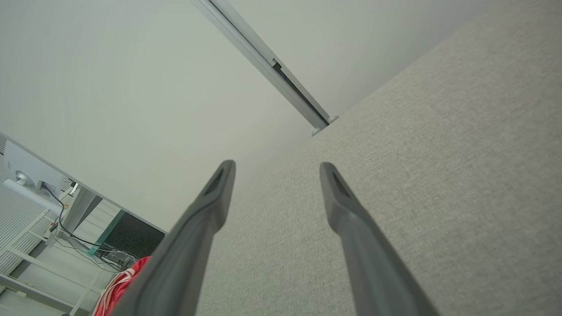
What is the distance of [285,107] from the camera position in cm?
69.9

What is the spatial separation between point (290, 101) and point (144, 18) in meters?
0.474

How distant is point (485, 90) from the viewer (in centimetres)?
20.7

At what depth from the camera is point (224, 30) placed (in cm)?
58.4

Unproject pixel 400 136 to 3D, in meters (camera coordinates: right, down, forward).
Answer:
(0.141, -0.022, 0.249)

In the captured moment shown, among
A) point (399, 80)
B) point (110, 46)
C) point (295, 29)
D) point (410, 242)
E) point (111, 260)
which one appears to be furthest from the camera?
point (111, 260)

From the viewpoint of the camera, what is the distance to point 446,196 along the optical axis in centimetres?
17.1

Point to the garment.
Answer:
(127, 281)

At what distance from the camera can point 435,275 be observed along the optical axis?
5.72 inches

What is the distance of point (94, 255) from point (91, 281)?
108.2 centimetres

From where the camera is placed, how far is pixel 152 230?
207.1 centimetres

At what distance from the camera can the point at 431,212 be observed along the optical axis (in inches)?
6.77

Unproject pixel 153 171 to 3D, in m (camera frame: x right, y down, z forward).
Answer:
(-0.536, 0.069, 0.901)

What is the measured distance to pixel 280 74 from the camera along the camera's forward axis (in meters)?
0.655

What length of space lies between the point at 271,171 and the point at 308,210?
205mm

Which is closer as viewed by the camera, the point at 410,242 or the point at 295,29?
the point at 410,242

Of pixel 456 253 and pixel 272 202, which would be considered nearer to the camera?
pixel 456 253

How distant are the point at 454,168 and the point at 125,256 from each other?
2410mm
